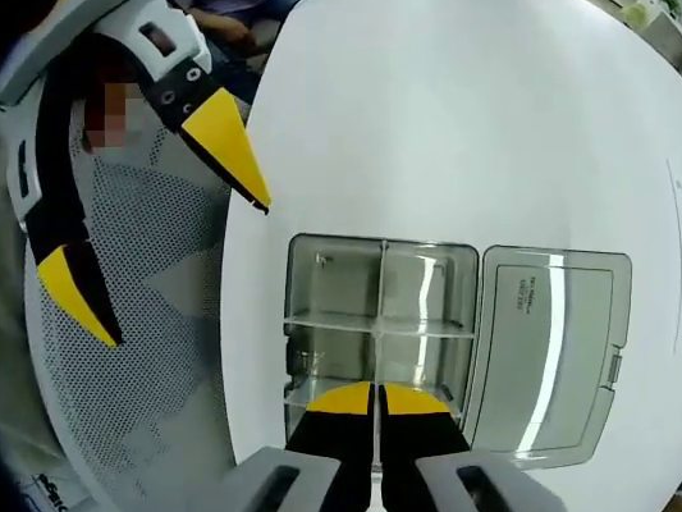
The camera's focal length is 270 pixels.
[INFO] depth of the spot at (342, 190) (mm): 212
[INFO] spatial distance the spot at (190, 295) to the spot at (168, 132) (mm): 149
[INFO] closest to lens, the spot at (260, 117) or the spot at (168, 132): spot at (168, 132)
[INFO] the spot at (190, 295) z distance from camera (mm): 227
[INFO] measured depth of the spot at (291, 187) (mm): 218
[INFO] the spot at (223, 245) observed depth (mm): 225
